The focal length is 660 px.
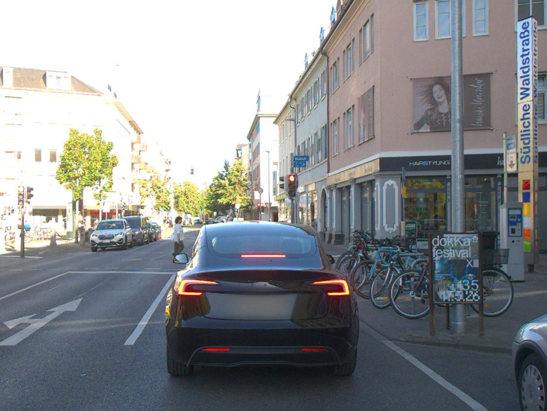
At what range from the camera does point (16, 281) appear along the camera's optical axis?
1675cm

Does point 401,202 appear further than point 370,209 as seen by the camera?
No

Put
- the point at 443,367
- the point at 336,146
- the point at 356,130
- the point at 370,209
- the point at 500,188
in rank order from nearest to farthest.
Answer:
the point at 443,367 < the point at 500,188 < the point at 370,209 < the point at 356,130 < the point at 336,146

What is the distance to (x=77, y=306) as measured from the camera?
1134cm

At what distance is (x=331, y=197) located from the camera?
39378 mm

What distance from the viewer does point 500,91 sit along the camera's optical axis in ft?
87.1

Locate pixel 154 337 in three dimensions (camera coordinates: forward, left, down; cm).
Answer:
(853, 155, 163)

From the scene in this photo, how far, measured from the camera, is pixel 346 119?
35.0 metres

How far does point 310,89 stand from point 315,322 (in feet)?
138

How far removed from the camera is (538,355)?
5.07m

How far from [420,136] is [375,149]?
2.10 metres

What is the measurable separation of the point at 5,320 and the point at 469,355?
665 cm

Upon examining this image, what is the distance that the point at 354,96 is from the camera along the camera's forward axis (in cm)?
3291

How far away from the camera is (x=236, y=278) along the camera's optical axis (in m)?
5.76

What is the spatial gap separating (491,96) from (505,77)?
34.3 inches

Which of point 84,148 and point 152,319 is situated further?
point 84,148

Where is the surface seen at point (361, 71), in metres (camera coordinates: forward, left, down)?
(31.42, -4.10, -5.94)

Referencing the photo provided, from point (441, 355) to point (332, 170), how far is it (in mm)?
31801

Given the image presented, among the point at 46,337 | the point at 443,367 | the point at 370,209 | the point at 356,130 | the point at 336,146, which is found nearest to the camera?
the point at 443,367

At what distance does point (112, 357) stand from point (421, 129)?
2182 cm

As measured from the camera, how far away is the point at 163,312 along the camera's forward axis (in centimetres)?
1070

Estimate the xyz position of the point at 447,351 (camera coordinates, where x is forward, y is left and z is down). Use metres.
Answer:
(7.70, -1.99, 1.59)

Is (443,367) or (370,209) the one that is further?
(370,209)
